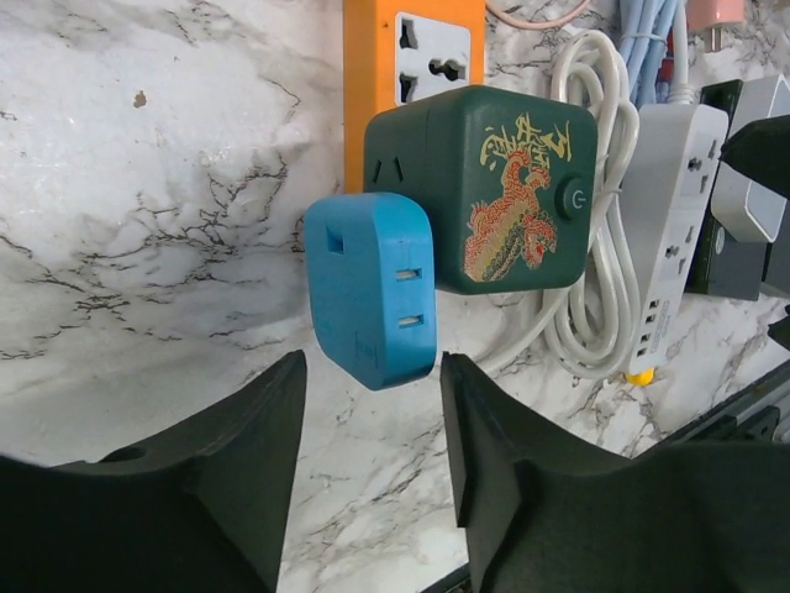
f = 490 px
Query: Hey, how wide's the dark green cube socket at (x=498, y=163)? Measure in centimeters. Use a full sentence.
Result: The dark green cube socket at (x=498, y=163) is approximately 7.2 centimeters in width.
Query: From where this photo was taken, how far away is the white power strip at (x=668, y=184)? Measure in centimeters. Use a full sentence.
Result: The z-distance from the camera to the white power strip at (x=668, y=184) is 26.1 centimeters.
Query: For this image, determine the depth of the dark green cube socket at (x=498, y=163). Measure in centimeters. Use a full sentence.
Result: In this image, the depth of the dark green cube socket at (x=498, y=163) is roughly 12.8 centimeters.
